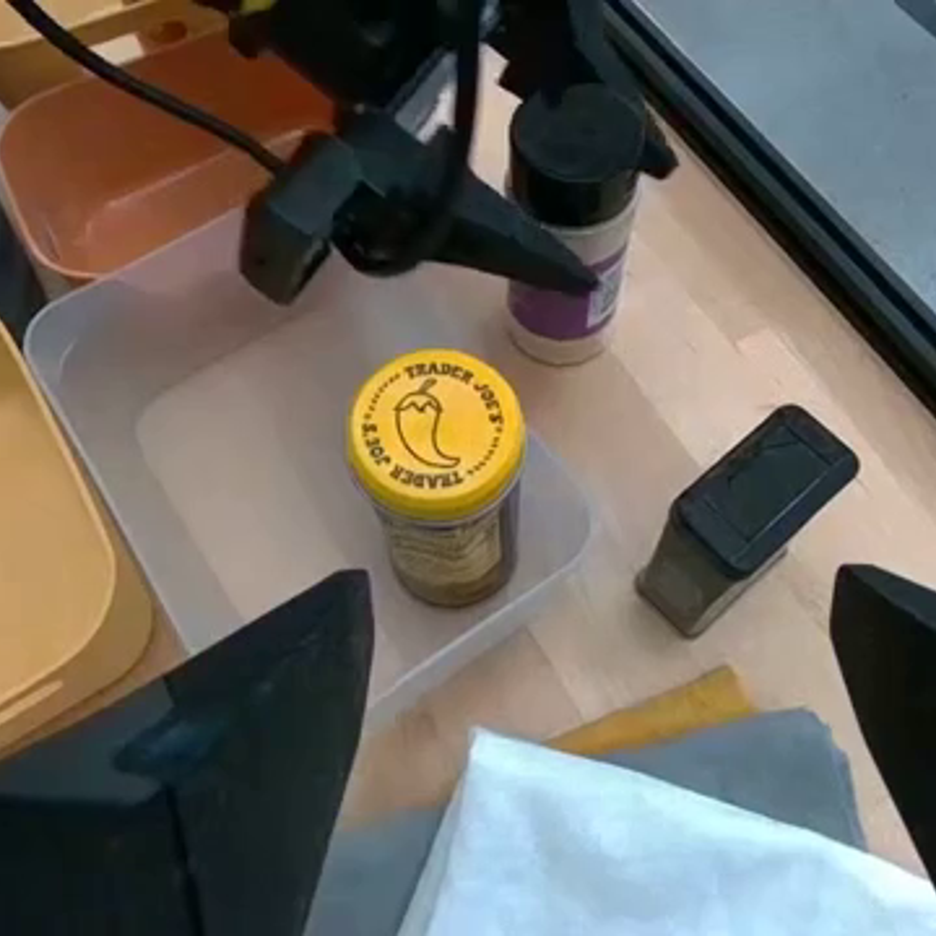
distance between the yellow-capped spice jar located at 435,427 and the white cloth located at 581,848 = 142 mm.
depth at the white cloth located at 581,848 = 265 mm.
required jaw opening for the yellow-capped spice jar located at 435,427 = 44 mm.
